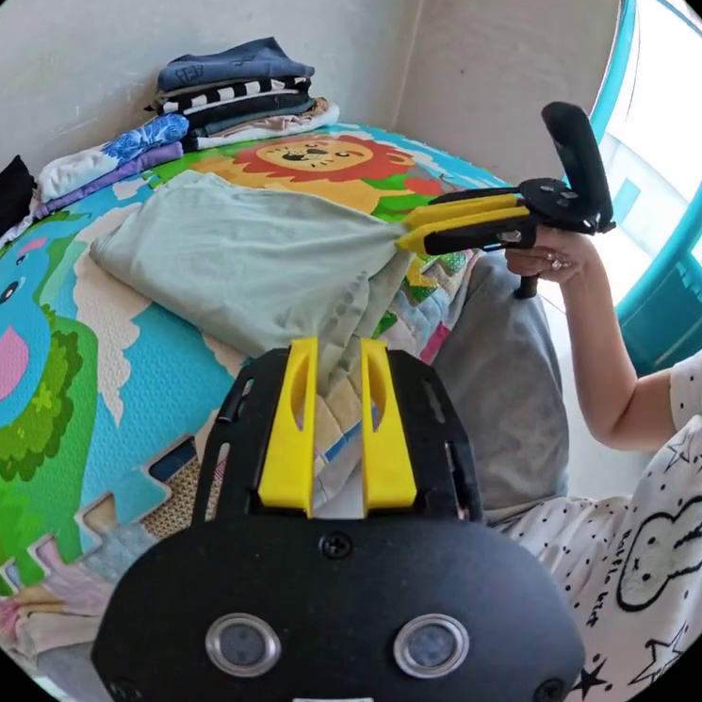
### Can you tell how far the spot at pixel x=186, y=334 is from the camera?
around 21.9 cm

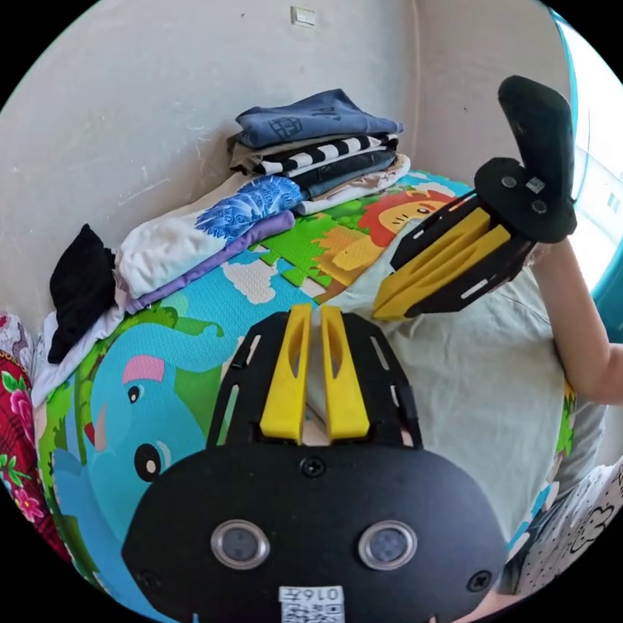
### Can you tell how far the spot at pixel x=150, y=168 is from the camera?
around 45.8 cm

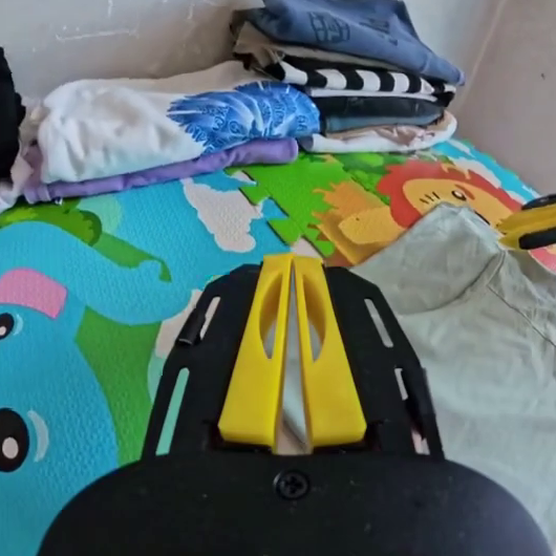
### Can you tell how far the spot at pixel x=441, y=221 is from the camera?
around 42.9 cm

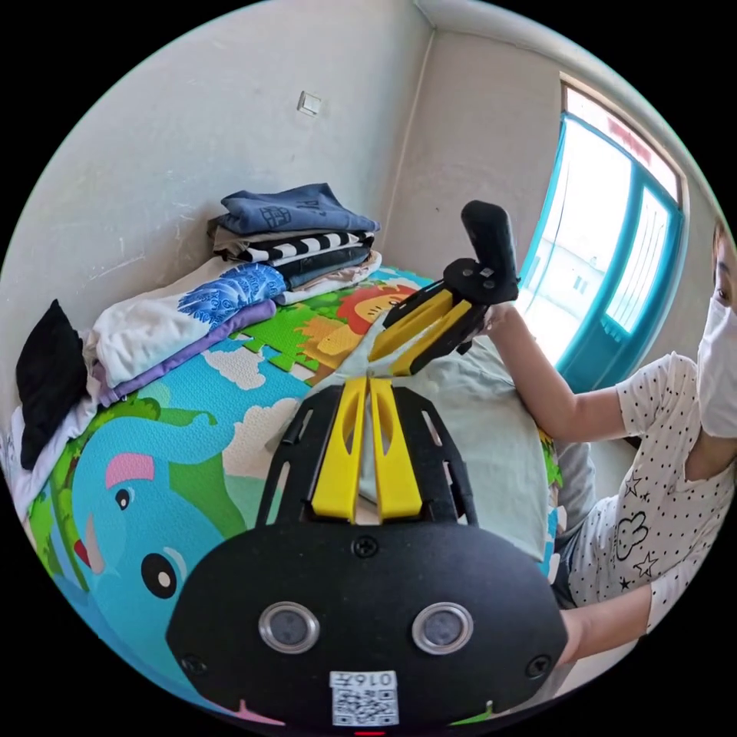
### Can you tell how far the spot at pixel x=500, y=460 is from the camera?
around 27.1 cm

